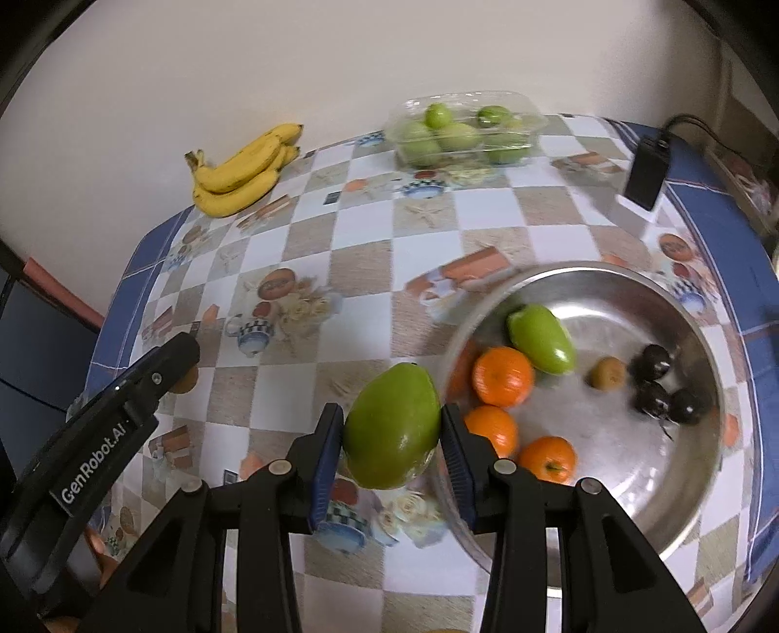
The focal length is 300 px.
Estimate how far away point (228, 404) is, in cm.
26.4
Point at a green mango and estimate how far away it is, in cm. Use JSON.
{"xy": [392, 429], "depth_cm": 10.4}
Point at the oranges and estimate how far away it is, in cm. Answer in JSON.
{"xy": [501, 375], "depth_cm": 17.6}
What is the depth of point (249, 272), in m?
0.33
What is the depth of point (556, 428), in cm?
17.8
